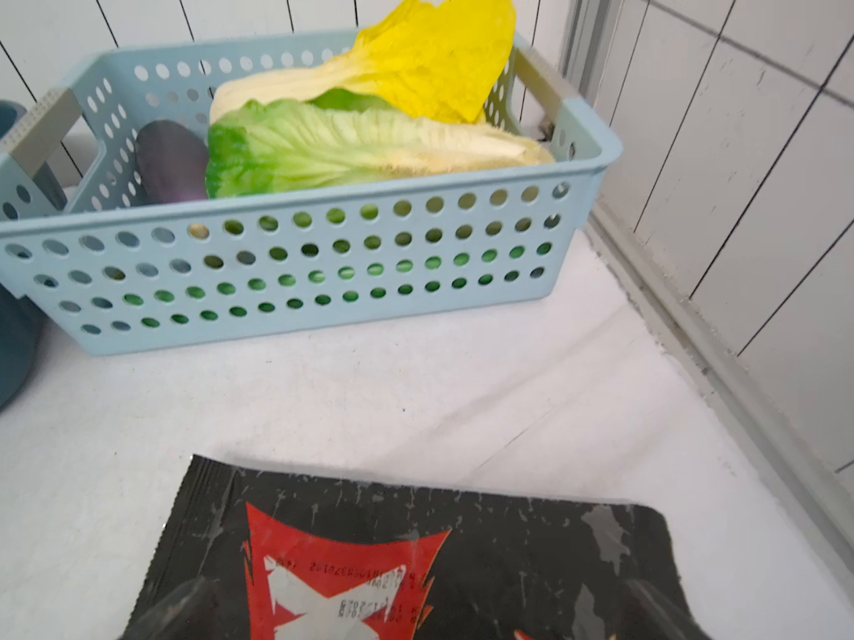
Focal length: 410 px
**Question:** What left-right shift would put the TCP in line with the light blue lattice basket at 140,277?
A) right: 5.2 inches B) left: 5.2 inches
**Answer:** B

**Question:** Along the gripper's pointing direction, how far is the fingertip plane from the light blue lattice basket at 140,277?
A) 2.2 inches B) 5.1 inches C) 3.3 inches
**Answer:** B

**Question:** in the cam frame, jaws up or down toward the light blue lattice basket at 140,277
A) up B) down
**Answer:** A

